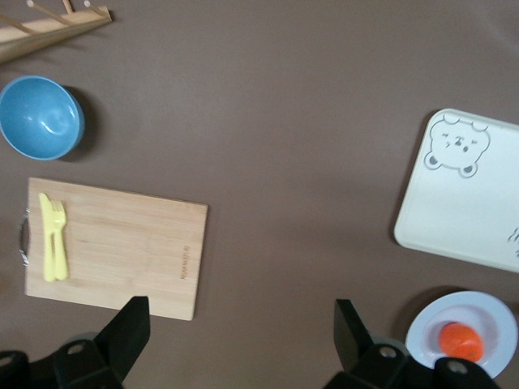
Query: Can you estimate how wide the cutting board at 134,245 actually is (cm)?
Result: 32.7 cm
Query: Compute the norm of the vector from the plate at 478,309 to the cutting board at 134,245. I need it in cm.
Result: 69.5 cm
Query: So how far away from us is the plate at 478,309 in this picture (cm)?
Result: 62.8 cm
